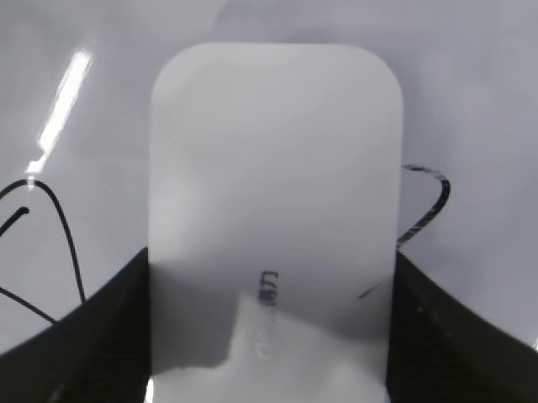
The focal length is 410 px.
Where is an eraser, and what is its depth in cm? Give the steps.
Pixel: (274, 209)
Endpoints: (148, 222), (396, 226)
Size in the image = √((396 - 148)² + (226 - 222)²) = 248 px
Actual size ≈ 6.4 cm
Depth = focal length × actual size / size in the image = 410 × 6.4 / 248 = 10.6 cm
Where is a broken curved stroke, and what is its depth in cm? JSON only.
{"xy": [445, 192], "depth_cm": 12.7}
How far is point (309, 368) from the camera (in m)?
0.111
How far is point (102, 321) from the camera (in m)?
0.080
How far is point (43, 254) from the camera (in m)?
0.139
